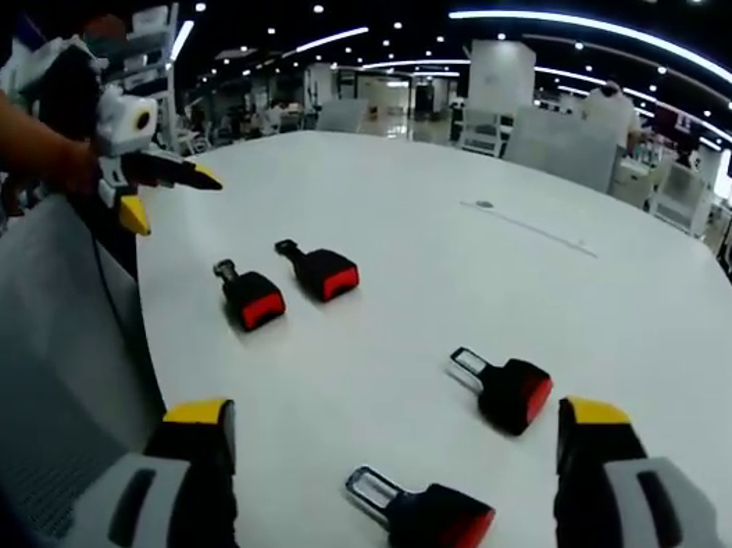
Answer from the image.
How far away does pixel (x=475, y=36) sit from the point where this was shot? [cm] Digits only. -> 390.7
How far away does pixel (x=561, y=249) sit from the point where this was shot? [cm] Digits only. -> 41.6
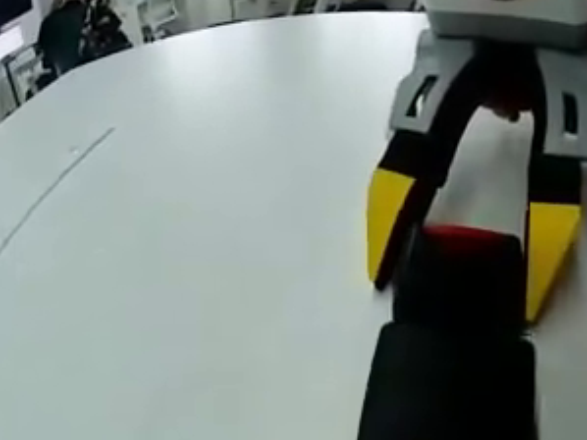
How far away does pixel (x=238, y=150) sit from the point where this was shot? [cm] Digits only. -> 30.6
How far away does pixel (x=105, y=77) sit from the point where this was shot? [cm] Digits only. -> 66.3
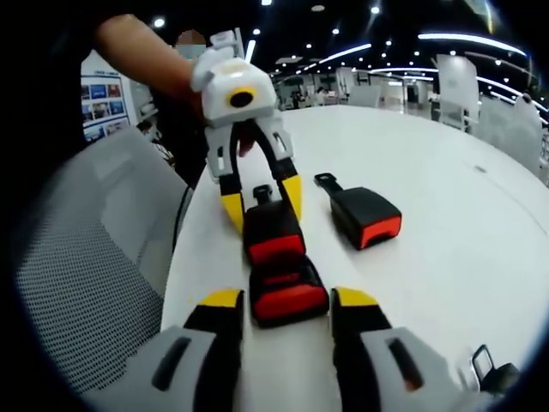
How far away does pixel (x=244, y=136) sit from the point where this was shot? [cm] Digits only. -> 21.1
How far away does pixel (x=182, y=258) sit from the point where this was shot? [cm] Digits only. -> 18.2
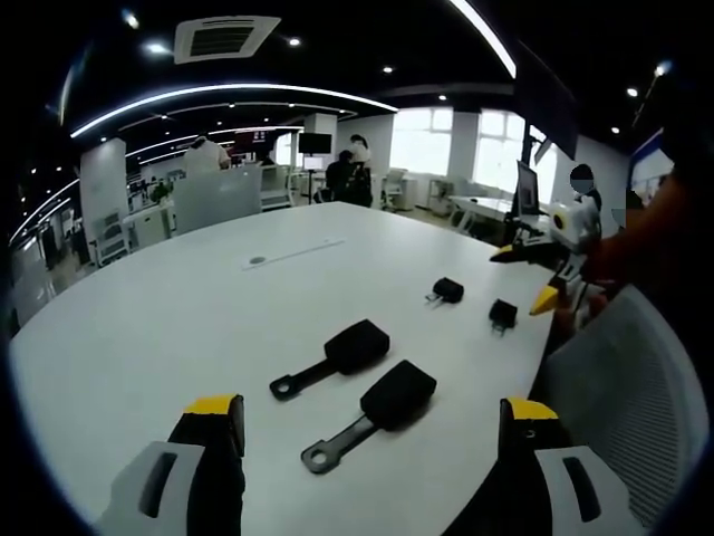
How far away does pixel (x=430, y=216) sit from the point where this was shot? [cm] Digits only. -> 463.2
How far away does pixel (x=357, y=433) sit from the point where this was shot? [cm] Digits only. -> 20.3
